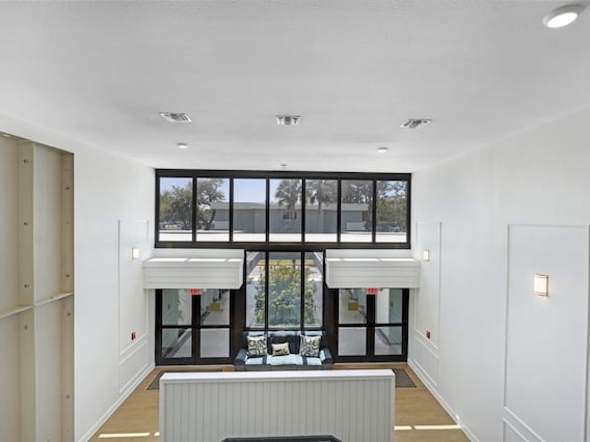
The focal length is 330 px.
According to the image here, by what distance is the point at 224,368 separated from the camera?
617 centimetres

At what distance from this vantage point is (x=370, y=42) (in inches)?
61.5

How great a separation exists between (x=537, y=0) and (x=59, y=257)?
4.49 metres

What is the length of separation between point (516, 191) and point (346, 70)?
2.47m

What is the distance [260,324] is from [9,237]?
4301 millimetres

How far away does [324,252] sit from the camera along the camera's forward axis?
643 centimetres

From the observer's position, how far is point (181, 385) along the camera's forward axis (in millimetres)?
2981

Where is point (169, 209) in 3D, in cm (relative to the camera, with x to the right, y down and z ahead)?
(-241, -23, 646)

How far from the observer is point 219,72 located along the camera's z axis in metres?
1.94

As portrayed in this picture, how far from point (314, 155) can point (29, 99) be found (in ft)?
9.92

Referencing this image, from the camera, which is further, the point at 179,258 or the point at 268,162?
the point at 179,258

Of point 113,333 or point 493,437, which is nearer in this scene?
point 493,437

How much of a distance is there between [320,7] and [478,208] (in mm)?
3480

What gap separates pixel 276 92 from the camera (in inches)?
88.2

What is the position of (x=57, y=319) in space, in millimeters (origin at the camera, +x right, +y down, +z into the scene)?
(-2592, 1075, 3709)

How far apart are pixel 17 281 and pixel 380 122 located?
12.0 ft

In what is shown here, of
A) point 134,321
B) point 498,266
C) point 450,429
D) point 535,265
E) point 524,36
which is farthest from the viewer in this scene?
point 134,321

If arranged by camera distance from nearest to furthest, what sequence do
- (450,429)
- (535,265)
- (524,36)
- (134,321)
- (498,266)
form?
(524,36) < (535,265) < (498,266) < (450,429) < (134,321)

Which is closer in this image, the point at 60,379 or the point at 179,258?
the point at 60,379

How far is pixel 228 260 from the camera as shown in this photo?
5.92 metres

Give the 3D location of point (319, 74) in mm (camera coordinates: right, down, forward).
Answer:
(146, -864, 1924)

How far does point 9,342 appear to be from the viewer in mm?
3073

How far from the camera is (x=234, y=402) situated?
300 cm
